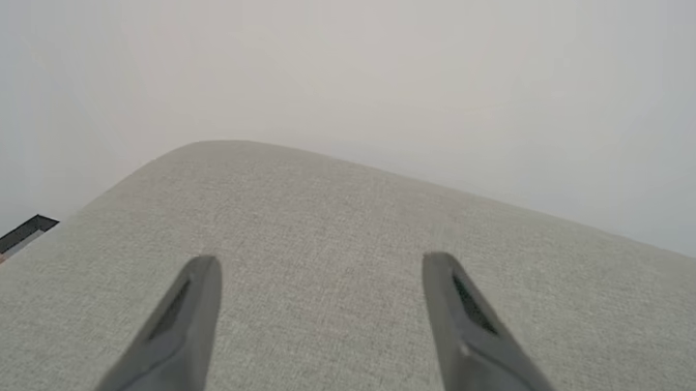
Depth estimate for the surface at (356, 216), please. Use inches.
Roughly 14.4 in
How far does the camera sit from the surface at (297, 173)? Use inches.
Roughly 16.2 in
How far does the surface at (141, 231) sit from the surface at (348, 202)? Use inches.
Roughly 5.7 in
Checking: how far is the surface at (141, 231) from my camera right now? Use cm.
Roughly 32.4 cm
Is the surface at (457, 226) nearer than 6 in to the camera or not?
No
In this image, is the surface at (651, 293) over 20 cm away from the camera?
Yes
